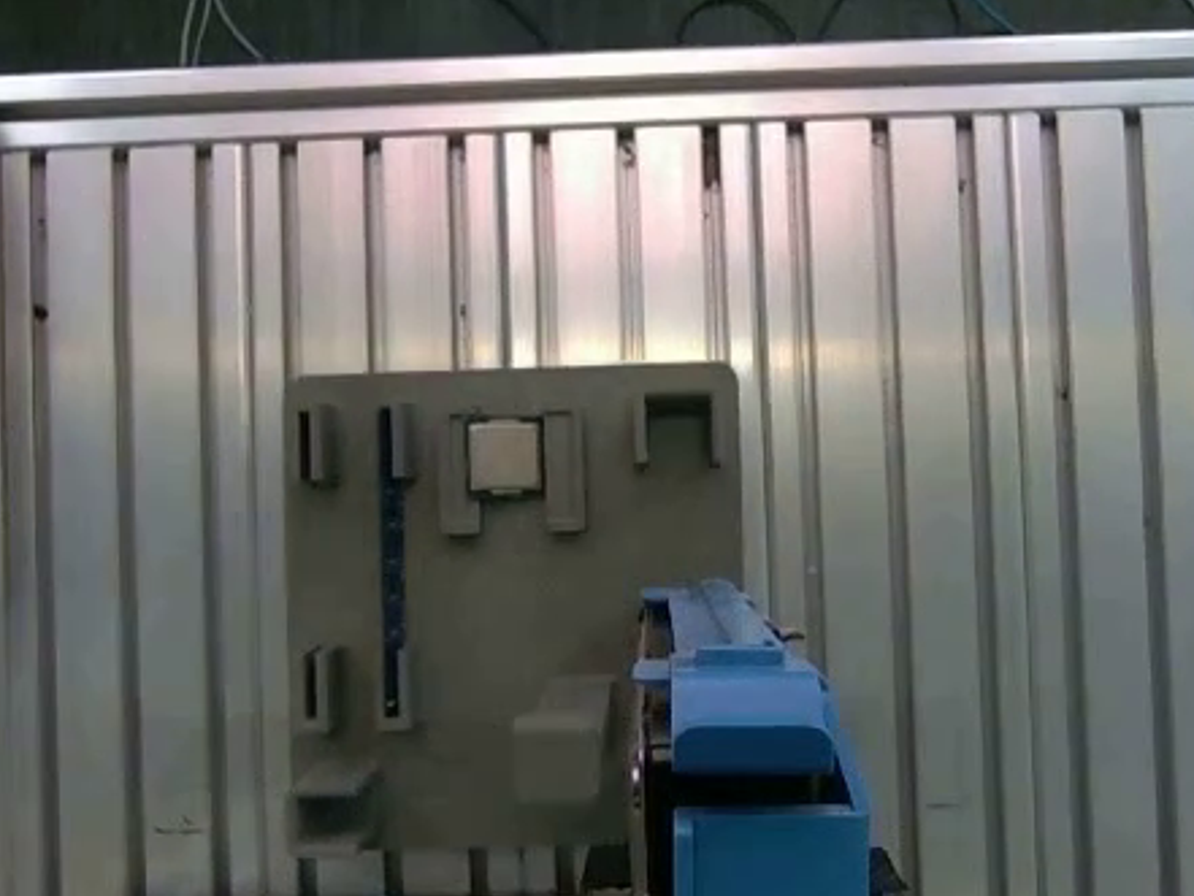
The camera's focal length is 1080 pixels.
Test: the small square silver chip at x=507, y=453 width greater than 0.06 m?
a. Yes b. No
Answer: b
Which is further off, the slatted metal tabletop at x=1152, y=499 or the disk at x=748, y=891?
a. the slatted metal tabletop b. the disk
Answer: a
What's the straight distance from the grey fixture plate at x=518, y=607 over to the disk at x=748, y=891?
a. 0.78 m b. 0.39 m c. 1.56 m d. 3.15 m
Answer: b
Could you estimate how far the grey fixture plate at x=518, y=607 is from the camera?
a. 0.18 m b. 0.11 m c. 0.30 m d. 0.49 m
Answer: d
